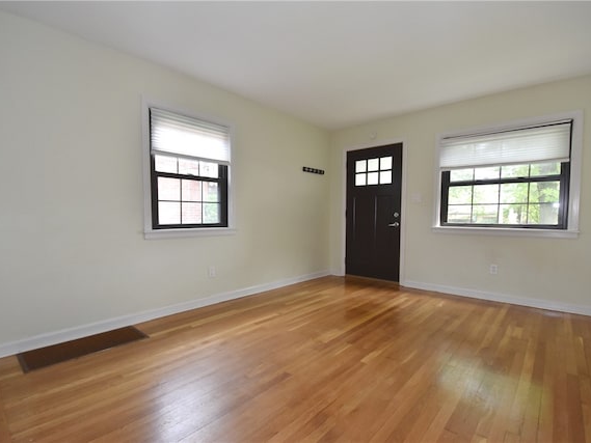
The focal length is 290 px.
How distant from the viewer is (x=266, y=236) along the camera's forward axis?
4.13 meters

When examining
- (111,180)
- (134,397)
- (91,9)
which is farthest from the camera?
(111,180)

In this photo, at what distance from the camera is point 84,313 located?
2518mm

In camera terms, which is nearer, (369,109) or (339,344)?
(339,344)

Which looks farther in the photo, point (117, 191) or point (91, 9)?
point (117, 191)

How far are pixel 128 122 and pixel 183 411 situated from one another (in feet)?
8.21

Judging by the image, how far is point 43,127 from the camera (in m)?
2.29

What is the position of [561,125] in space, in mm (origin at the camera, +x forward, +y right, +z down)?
(3250, 2985, -1084)

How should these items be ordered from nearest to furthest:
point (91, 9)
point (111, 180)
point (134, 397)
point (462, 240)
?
point (134, 397) → point (91, 9) → point (111, 180) → point (462, 240)

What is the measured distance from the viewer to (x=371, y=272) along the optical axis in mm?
4812

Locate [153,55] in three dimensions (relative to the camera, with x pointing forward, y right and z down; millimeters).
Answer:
(2760, -1370, -1598)

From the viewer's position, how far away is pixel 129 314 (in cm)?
278

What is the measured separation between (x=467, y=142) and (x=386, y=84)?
1424mm

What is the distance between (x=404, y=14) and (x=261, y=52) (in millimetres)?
1253

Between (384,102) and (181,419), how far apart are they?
3.97 m

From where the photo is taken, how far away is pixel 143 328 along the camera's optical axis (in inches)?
107

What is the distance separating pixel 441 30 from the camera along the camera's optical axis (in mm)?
2355

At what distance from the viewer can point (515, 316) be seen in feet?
10.1

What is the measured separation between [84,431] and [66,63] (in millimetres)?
2694

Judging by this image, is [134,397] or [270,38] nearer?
[134,397]

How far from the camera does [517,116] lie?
11.4 feet

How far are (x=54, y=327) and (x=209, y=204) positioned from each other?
183 cm

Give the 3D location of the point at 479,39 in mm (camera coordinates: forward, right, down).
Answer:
(2472, 1572, -1555)
